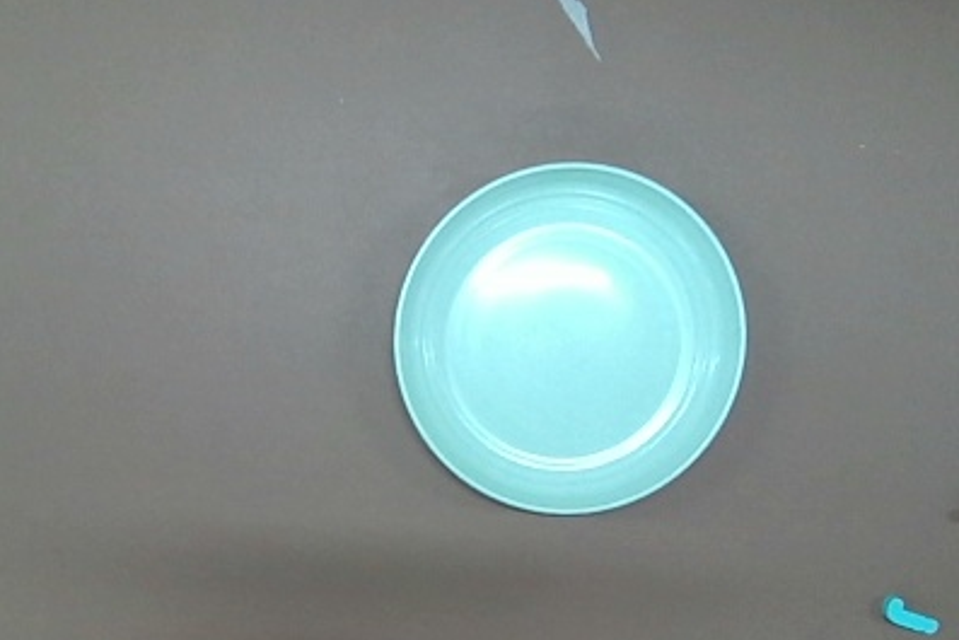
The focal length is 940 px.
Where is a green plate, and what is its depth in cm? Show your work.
Location: (571, 317)
Opposite edges: (445, 464), (694, 214)
Span in pixels = sqrt((694 - 445)^2 + (464 - 214)^2) = 353 px
Physical span: about 19.7 cm
Depth = focal length * physical span / span in pixels = 940 * 19.7 / 353 = 52.5 cm
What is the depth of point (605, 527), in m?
0.563
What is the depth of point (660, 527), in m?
0.562
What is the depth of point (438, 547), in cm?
56.8
